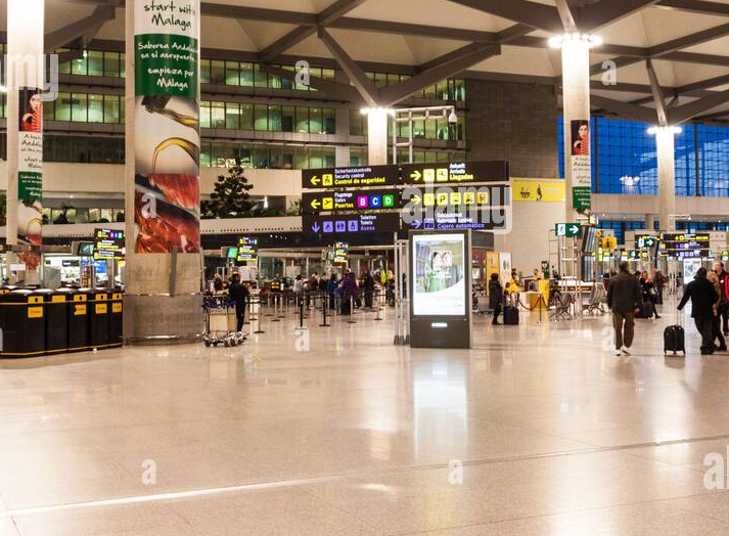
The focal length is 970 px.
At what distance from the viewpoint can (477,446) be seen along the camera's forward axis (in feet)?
26.9

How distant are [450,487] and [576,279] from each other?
3091 cm

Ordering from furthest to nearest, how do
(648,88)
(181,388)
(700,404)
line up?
(648,88)
(181,388)
(700,404)

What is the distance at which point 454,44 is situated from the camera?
55.1 m

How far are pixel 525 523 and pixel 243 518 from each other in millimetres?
1679

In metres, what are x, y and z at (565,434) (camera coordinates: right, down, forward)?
(1.84, 1.52, 8.77)

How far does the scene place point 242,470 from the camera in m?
7.41

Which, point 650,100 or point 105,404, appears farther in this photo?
point 650,100

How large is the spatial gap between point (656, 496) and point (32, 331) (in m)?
14.3

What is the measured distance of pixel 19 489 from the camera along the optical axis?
6.90 m

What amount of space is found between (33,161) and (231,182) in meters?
28.0

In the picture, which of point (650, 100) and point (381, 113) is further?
point (650, 100)

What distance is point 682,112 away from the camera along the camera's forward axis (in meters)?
61.3

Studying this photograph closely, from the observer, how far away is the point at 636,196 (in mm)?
73822

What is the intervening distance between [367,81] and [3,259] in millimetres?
20780

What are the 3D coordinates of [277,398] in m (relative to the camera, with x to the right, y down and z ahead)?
(-1.02, 1.55, 11.75)

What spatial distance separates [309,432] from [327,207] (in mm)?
22457

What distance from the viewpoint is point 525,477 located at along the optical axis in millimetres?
6923

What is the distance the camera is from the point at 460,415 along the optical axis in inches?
398

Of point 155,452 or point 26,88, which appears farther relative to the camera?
point 26,88

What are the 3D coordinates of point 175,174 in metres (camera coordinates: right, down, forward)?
(-3.76, -1.88, 19.96)

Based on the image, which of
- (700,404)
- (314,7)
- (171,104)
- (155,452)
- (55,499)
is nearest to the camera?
(55,499)

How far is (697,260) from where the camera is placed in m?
54.4
